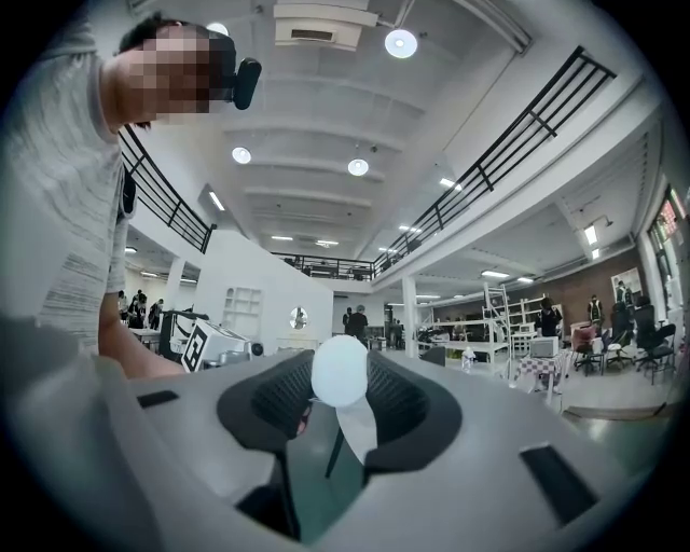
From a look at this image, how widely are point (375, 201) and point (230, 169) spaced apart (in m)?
5.866

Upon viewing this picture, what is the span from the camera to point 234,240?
14.149 feet

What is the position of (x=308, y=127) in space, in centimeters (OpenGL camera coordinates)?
(-100.9, 417.0, -370.6)

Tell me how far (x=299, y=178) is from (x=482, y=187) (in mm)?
5886

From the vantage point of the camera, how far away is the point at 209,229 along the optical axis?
427.8 cm

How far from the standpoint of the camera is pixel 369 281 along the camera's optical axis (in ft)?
21.582

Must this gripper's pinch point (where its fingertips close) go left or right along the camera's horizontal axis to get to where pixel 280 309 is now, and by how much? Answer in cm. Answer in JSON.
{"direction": "left", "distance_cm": 166.8}

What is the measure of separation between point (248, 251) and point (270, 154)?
137.06 inches

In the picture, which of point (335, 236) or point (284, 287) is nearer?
point (284, 287)

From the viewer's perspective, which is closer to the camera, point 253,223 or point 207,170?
point 207,170

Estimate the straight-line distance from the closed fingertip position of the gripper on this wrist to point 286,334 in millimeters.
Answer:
4426

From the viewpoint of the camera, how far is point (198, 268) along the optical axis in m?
3.853

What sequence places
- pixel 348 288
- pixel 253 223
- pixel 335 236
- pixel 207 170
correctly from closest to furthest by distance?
pixel 207 170 → pixel 348 288 → pixel 253 223 → pixel 335 236

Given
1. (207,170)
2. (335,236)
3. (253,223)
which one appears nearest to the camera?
(207,170)

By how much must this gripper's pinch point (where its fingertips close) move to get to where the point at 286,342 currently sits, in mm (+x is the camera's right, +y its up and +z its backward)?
(-1381, -1629, -3506)

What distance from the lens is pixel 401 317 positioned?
25.153 ft

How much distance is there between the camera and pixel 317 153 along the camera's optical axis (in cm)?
471.3

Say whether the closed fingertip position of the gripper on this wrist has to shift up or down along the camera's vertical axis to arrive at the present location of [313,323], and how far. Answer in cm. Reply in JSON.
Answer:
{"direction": "down", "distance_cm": 132.9}

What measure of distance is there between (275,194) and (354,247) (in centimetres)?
542.9

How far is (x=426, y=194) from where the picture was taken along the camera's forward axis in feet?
18.786

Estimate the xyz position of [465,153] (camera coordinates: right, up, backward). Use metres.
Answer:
(2.411, 2.367, -2.346)

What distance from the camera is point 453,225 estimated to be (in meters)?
2.433

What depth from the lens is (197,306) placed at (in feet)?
11.583

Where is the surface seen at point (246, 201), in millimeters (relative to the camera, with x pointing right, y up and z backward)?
(-4415, 3236, -6368)

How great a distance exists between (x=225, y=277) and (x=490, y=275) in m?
7.005

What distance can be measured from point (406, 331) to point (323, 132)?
19.676 feet

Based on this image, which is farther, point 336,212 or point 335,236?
point 335,236
